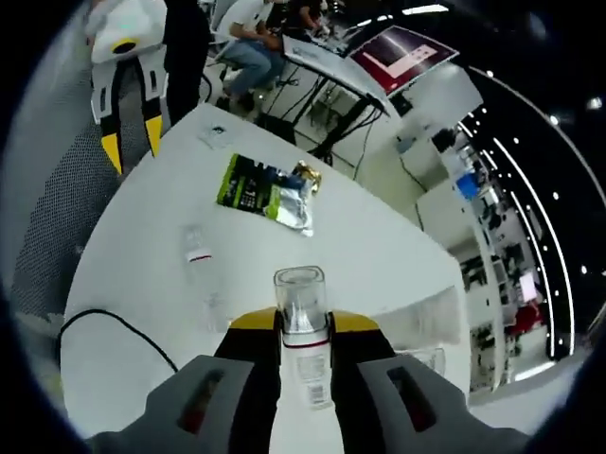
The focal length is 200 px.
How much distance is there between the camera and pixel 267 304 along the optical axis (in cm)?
23.6

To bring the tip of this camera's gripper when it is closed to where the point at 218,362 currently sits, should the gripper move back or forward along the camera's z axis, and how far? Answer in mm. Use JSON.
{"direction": "back", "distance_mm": 76}

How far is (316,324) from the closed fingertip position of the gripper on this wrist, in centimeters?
2.7

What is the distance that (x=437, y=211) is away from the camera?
2283mm

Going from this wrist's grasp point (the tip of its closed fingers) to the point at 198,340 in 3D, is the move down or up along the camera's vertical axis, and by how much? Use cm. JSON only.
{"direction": "down", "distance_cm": 7.3}

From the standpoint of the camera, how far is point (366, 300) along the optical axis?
0.33 meters

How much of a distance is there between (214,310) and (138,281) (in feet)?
0.32

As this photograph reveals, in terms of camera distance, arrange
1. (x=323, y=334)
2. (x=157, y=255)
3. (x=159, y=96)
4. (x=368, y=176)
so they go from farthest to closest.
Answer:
(x=368, y=176), (x=157, y=255), (x=159, y=96), (x=323, y=334)

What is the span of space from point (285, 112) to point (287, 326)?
1.80m

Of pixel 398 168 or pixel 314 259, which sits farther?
pixel 398 168

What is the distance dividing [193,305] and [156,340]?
0.07m

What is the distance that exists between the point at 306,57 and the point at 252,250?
37.8cm

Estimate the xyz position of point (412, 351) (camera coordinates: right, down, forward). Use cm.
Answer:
(10.4, 12.3, 14.3)

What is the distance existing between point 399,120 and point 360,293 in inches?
70.99

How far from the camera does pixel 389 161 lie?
2.94m

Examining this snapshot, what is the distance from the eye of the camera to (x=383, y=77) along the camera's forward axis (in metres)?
0.37

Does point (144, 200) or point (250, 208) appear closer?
point (144, 200)

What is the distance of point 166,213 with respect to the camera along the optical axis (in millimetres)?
213

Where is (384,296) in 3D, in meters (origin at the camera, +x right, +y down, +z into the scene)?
(0.159, 0.145, 0.356)

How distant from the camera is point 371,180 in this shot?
2218 millimetres

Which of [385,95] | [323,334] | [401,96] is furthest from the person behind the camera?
[401,96]

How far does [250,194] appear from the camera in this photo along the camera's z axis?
0.29 meters

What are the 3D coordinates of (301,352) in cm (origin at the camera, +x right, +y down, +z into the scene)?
(-0.2, 7.3, 9.6)

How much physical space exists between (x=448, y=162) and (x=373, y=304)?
320.0cm

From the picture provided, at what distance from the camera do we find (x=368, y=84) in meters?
0.38

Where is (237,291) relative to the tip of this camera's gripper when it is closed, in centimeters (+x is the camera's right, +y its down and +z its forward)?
(-9.3, 2.7, 9.5)
